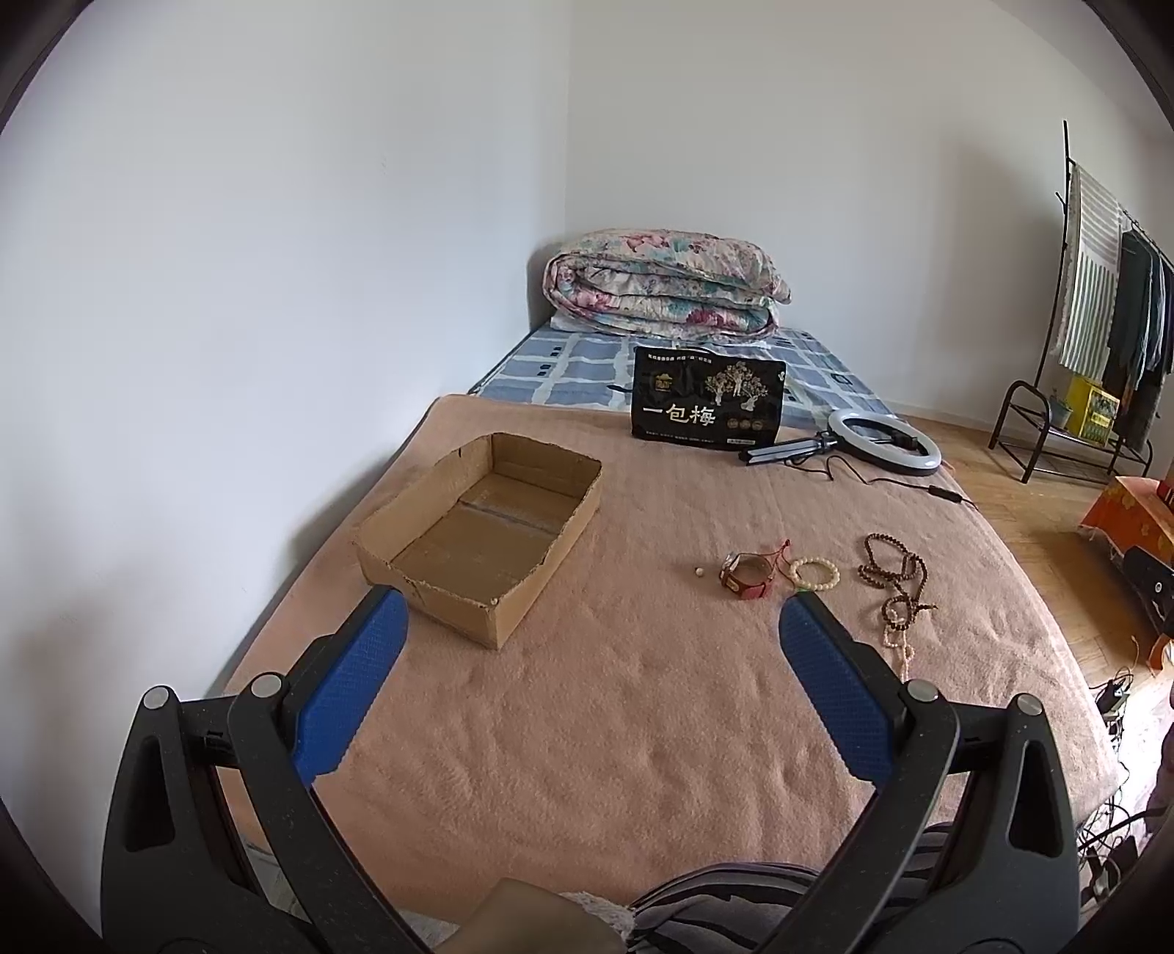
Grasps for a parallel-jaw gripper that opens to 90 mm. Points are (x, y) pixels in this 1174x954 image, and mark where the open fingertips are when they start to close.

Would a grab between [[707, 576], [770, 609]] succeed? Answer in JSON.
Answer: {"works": false, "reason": "slips"}

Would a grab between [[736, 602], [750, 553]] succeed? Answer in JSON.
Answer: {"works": true}

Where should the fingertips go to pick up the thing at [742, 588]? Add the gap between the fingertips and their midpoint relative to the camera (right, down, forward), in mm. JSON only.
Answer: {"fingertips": [[712, 565], [781, 588]], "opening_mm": 80, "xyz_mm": [170, 122, 456]}

